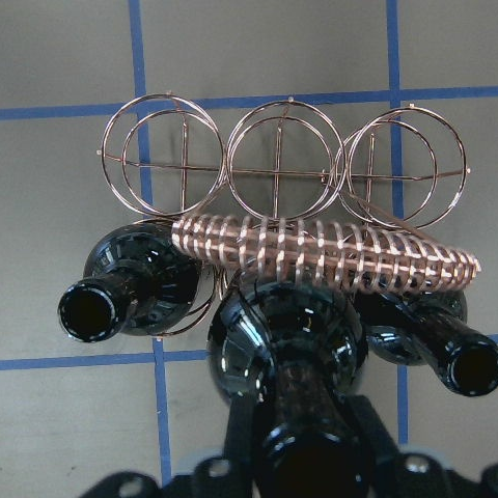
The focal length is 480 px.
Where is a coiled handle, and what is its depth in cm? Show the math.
Position in the image: (347, 254)
Endpoints: (171, 239), (480, 269)
Span in the image = sqrt((480 - 171)^2 + (269 - 239)^2) = 310 px
Real span: about 9.4 cm
Distance from the camera = focal length * real span / span in the image = 480 * 9.4 / 310 = 14.6 cm
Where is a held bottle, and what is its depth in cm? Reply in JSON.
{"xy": [288, 343], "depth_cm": 18.2}
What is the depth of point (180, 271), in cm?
28.8
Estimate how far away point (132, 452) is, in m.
0.48
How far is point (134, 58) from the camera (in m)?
0.44
